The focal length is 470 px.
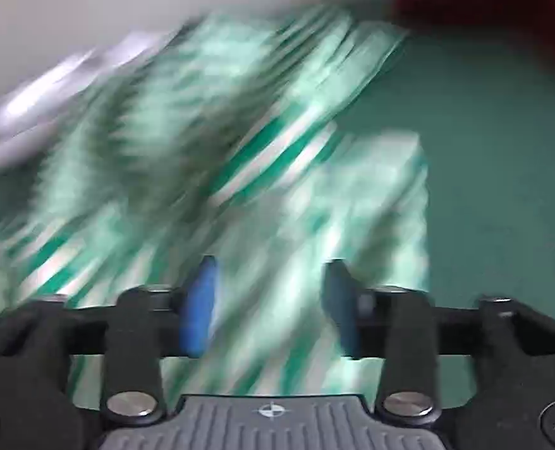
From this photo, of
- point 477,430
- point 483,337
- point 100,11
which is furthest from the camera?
point 100,11

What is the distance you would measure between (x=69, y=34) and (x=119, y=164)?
268 mm

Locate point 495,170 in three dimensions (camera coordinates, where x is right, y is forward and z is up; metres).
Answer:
(0.123, 0.245, 0.028)

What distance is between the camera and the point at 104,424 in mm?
59

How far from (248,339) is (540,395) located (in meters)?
0.143

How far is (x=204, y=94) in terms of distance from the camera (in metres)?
0.285

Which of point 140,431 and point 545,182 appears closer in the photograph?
point 140,431

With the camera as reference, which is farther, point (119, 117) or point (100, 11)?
point (100, 11)

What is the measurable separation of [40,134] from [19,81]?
157 millimetres

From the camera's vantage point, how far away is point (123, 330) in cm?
8.1

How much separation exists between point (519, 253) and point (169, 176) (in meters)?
0.198

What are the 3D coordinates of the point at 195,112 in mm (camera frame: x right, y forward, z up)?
(-51, 284, 69)

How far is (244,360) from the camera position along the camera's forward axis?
7.31 inches

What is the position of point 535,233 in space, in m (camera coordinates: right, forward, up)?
(0.125, 0.207, -0.007)

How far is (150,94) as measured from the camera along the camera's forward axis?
0.289 m

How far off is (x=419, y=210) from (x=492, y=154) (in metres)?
0.062

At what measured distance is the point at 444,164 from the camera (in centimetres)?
26.3

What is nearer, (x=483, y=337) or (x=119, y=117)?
(x=483, y=337)

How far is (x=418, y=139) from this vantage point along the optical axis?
0.931ft

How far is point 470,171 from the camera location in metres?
0.252

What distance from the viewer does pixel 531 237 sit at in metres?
0.206

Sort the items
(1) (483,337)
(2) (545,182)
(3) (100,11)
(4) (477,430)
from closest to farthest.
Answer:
(4) (477,430) → (1) (483,337) → (2) (545,182) → (3) (100,11)

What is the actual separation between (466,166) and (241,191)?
0.129 meters
